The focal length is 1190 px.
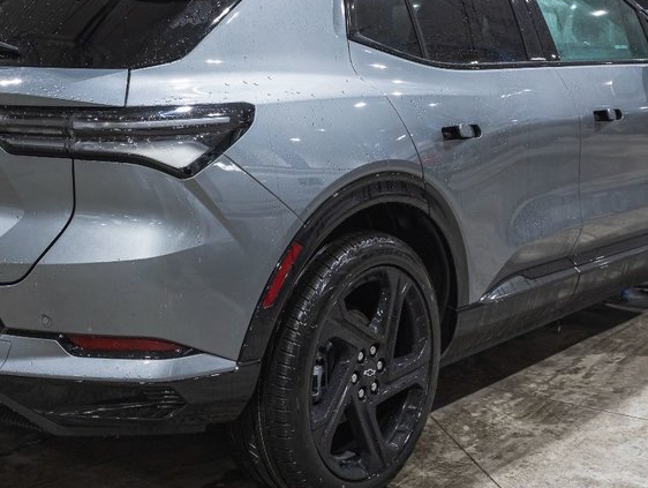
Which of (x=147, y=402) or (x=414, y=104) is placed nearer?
(x=147, y=402)

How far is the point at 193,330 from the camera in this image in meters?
2.83

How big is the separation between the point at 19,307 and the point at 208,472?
103 centimetres

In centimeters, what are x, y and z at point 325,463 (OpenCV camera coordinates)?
(0, 59, 321)

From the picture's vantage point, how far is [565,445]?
12.7 ft

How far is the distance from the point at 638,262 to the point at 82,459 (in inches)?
89.3

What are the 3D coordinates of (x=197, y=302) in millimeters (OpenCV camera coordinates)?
(-299, 139, 2812)

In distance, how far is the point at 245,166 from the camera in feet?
9.34

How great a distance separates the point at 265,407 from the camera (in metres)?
3.07

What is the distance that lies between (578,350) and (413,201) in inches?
72.5

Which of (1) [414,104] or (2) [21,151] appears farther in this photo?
(1) [414,104]

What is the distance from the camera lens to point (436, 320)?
3.54 metres

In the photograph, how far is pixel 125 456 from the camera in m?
3.71

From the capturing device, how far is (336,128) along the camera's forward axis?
3102 millimetres

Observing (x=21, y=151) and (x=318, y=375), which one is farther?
(x=318, y=375)

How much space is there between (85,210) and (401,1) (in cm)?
131

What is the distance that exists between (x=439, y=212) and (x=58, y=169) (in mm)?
1224

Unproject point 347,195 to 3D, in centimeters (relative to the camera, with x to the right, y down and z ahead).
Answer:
(6, -13, 313)

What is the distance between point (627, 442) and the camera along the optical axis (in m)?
3.90

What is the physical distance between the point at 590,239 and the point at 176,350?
1.99 metres

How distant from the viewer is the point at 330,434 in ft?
10.6
